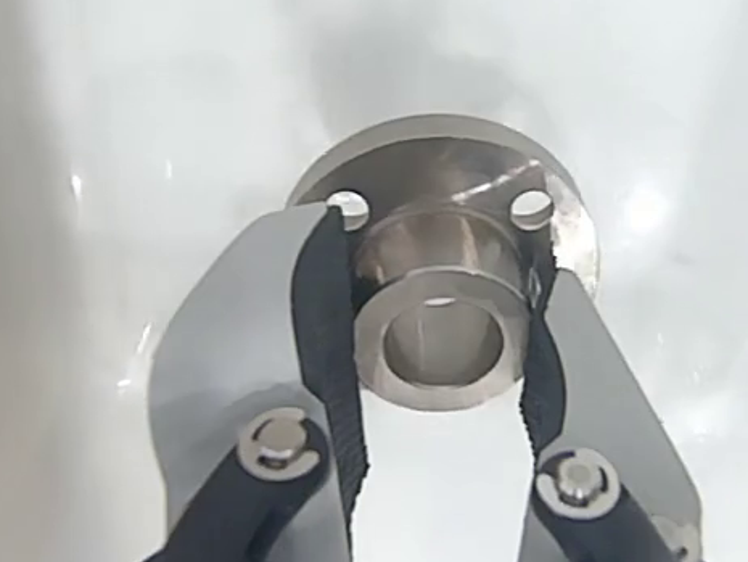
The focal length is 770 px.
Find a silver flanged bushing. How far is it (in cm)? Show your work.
Pixel: (447, 202)
Edge pixels: (405, 119), (509, 386)
Apparent span = √((509 - 405)² + (386 - 119)²) = 287 px
Real span ≈ 4.9 cm
Depth = focal length × real span / apparent span = 770 × 4.9 / 287 = 13.1 cm
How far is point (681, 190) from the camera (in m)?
0.172
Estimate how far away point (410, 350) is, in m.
0.137
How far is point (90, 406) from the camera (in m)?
0.190
